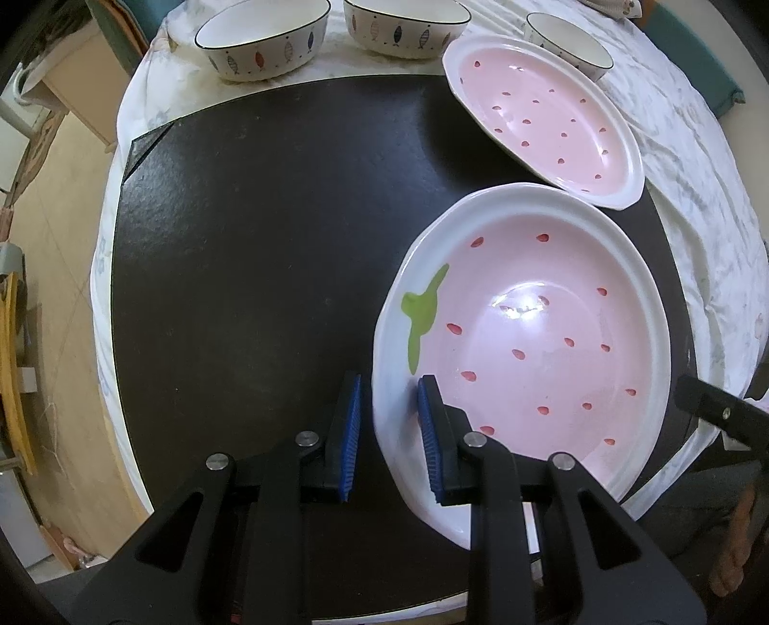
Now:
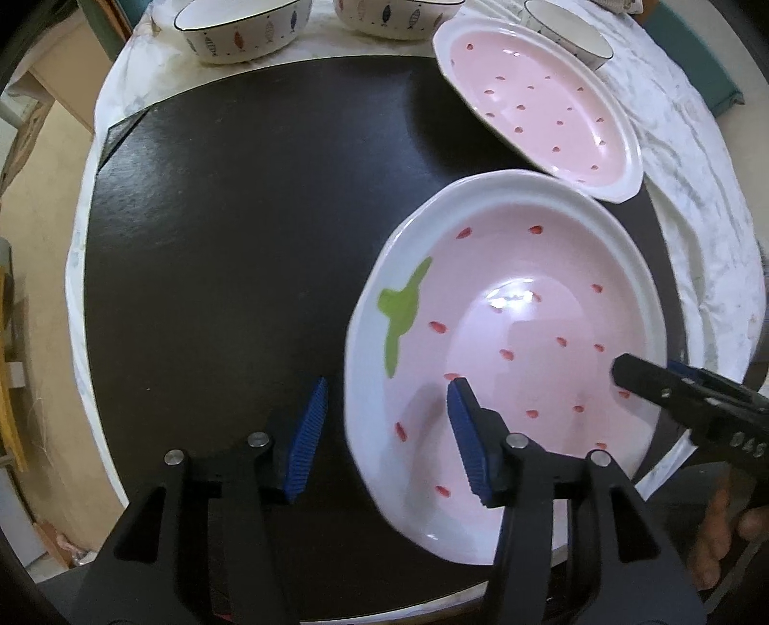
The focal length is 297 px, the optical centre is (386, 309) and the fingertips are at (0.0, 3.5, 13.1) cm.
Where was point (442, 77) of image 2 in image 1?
[452, 94]
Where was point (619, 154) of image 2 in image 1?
[621, 163]
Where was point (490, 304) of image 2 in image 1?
[502, 307]
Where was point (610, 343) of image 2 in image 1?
[615, 343]
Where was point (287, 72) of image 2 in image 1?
[306, 91]
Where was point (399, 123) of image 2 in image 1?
[413, 139]
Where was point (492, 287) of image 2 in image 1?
[504, 291]
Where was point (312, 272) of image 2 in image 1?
[336, 279]
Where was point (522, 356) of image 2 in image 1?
[532, 355]
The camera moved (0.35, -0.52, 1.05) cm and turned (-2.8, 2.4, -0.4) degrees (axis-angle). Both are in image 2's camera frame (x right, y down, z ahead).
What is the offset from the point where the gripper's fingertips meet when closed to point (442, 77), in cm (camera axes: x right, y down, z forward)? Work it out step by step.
Same point in image 1: (452, 94)
Lens distortion: too large to triangulate
Estimated depth ≈ 16.6 cm
Right of the camera ≈ 4.1 cm
Down from the camera ≈ -17.0 cm
From the fingertips = (right, down, depth) − fingertips = (4.1, -17.0, 16.6) − (0.0, 3.5, 13.1) = (4.1, -20.5, 3.5) cm
Would closing now pinch that exact spot? no
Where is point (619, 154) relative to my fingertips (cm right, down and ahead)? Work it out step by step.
Same point in image 1: (621, 163)
Lens distortion: too large to triangulate
Estimated depth ≈ 16.7 cm
Right of the camera ≈ 19.7 cm
Down from the camera ≈ -13.1 cm
From the fingertips = (right, down, depth) − fingertips = (19.7, -13.1, 16.7) − (0.0, 3.5, 13.1) = (19.7, -16.6, 3.6) cm
Would closing now pinch that exact spot? no
